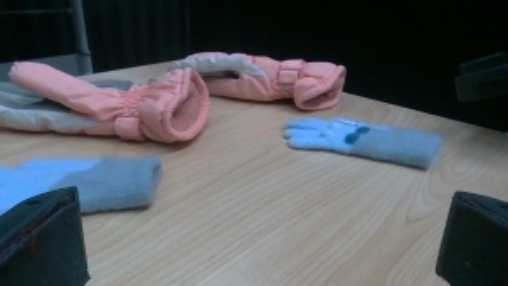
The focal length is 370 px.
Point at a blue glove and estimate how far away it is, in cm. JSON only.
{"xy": [406, 147], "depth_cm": 30.5}
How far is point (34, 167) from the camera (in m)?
0.268
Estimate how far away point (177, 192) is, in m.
0.255
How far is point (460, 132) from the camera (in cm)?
38.0
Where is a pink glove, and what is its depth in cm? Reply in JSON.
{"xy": [158, 110], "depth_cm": 29.1}
